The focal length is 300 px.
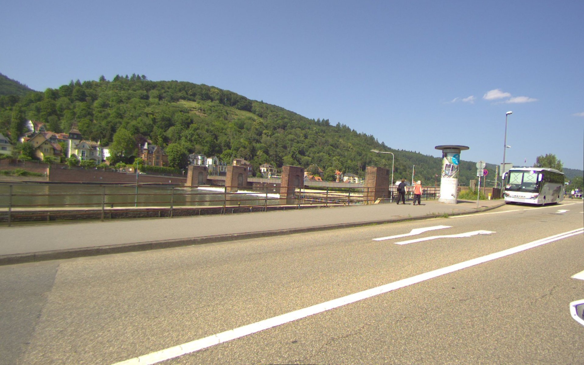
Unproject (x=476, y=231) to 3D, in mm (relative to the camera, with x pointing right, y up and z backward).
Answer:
(6184, -1505, -10164)

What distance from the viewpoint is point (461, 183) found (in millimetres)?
33382

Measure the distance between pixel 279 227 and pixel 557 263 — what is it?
6584 millimetres

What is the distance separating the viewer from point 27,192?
7768 mm

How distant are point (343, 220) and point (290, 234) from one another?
3022mm

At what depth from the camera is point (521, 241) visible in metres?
8.15

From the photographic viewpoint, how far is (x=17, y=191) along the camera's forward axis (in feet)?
25.0

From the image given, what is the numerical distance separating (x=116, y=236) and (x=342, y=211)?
9.05 m

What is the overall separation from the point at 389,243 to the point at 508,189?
26772 mm

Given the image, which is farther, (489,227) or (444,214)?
(444,214)

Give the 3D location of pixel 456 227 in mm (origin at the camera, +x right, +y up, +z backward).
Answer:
(5811, -1492, -10742)

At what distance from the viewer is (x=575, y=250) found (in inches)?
282

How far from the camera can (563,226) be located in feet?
38.5

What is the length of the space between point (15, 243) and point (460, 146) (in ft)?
84.8

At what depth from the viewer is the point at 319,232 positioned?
925 centimetres

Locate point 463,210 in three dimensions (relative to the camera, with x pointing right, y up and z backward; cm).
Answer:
(988, -144, -1750)

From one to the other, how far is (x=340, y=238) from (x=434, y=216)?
27.9 feet

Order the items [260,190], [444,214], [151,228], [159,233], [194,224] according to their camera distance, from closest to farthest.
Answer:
[159,233] → [151,228] → [194,224] → [260,190] → [444,214]

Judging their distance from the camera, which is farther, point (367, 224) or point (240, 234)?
point (367, 224)

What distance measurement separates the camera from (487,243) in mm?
7784

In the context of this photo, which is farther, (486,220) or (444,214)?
(444,214)

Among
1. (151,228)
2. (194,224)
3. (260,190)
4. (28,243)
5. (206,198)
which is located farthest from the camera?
(260,190)

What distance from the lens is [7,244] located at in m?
5.90
